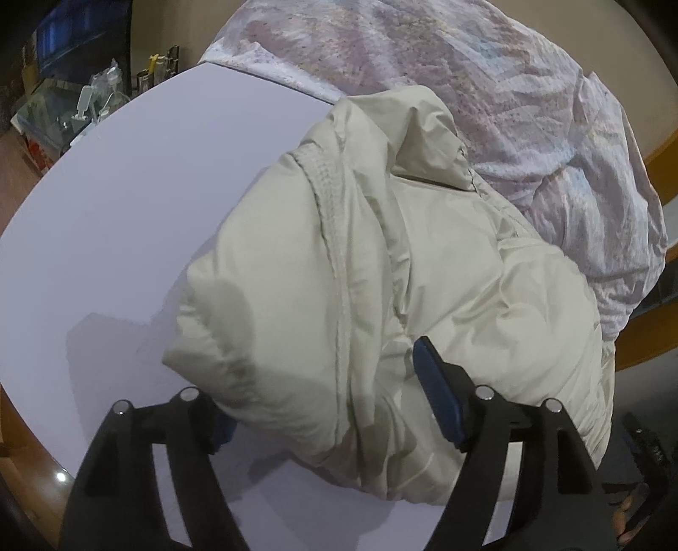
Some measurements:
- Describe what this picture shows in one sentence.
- A bunched-up cream padded garment lies on a pale, curved-edged surface next to a crumpled patterned cloth, with two dark gripper fingers in front.
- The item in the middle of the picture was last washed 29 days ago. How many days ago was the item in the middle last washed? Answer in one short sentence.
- It was last washed 29 days ago.
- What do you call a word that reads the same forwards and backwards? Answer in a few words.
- A palindrome
- Estimate how far from the lens the crumpled pink patterned quilt at pixel <487, 93> is.
- about 23.7 centimetres
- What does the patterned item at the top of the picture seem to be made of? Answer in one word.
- Fabric
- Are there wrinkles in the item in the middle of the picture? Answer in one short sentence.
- Yes, it has wrinkles and folds.
